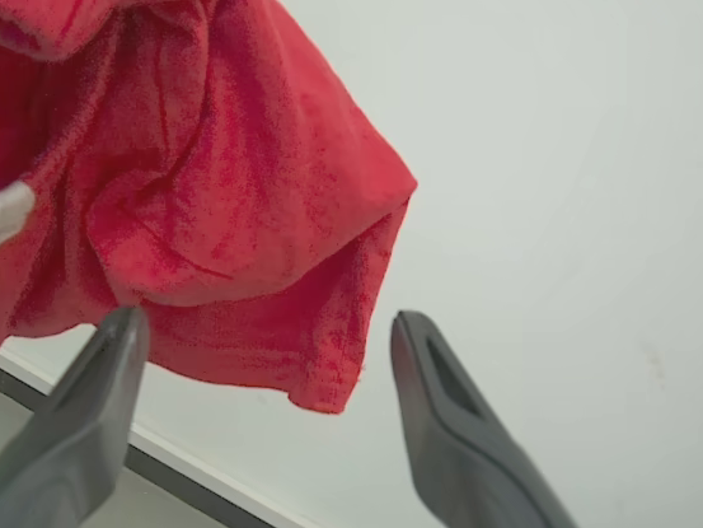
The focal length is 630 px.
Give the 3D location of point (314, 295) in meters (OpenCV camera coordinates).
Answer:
(-0.011, 0.009, 0.177)

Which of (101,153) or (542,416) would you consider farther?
(542,416)

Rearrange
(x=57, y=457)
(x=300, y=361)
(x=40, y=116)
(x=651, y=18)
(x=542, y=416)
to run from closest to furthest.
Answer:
(x=57, y=457)
(x=40, y=116)
(x=300, y=361)
(x=651, y=18)
(x=542, y=416)

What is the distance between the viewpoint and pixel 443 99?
0.625 metres

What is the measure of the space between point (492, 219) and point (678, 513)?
0.345 m

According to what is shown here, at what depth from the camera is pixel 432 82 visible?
62.4cm

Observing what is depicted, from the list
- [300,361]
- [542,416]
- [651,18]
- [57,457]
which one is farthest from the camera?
[542,416]

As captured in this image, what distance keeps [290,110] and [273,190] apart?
0.019 meters

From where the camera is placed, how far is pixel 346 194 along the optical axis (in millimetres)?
157

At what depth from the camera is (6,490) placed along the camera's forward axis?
0.067 metres

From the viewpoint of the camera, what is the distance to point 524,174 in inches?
24.27

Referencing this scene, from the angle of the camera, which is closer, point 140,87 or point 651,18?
point 140,87

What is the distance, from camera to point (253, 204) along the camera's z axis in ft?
0.493

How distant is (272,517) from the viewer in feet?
2.532

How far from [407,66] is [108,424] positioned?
594mm

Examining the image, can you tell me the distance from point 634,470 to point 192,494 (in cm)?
53.8

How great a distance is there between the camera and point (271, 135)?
0.482 ft

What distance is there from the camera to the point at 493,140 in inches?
24.37

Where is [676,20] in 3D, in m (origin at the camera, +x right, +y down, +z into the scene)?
(0.272, -0.205, 0.557)

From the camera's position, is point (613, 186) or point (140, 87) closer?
point (140, 87)

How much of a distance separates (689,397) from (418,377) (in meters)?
0.611

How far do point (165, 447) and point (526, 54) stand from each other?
64.4 centimetres

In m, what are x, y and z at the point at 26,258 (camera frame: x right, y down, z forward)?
(-0.077, -0.001, 0.138)
